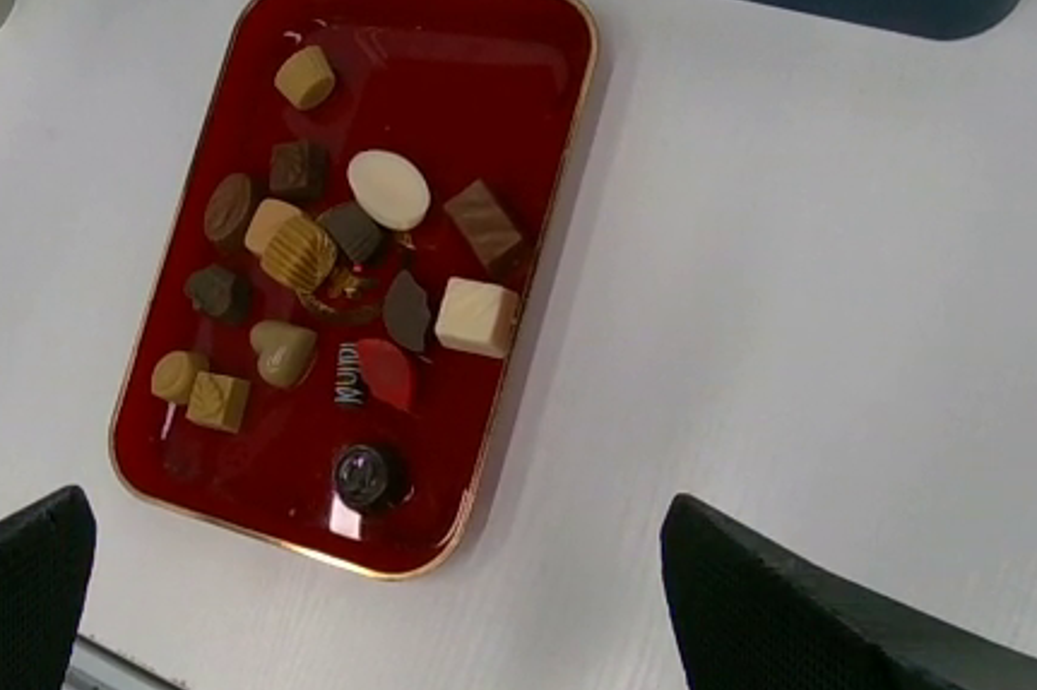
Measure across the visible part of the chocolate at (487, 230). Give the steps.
Physical size ≈ 3.4 cm
Opposite edges: (461, 194), (512, 264)
Size in the image = sqrt((512 - 461)^2 + (264 - 194)^2) = 87 px
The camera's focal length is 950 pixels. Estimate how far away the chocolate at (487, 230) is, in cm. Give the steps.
Distance from the camera = focal length * physical size / size in the image = 950 * 3.4 / 87 = 37.1 cm
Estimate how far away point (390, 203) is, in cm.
38.0
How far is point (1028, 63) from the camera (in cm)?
31.8
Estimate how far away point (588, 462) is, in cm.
34.9
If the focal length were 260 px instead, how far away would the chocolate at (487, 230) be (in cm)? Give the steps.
Distance from the camera = focal length * physical size / size in the image = 260 * 3.4 / 87 = 10.2 cm
